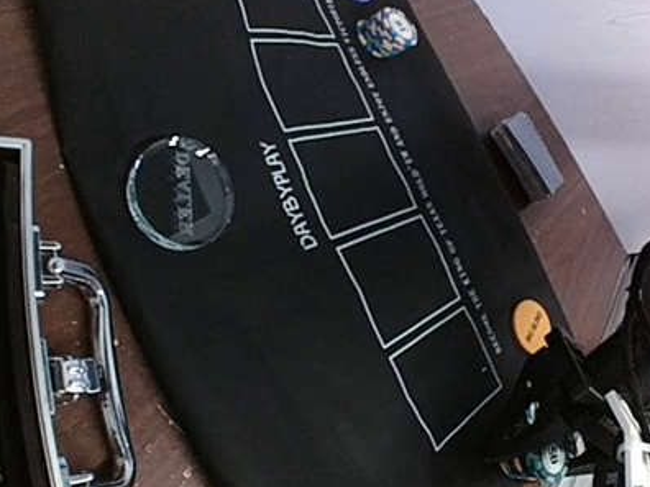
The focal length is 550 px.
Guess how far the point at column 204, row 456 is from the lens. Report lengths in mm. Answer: 247
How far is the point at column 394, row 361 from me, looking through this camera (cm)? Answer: 34.5
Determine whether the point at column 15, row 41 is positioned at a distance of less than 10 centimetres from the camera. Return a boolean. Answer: False
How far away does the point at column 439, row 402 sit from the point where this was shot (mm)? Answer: 355
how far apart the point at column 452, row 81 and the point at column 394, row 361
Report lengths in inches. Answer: 12.4
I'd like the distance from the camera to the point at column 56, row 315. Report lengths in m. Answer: 0.233
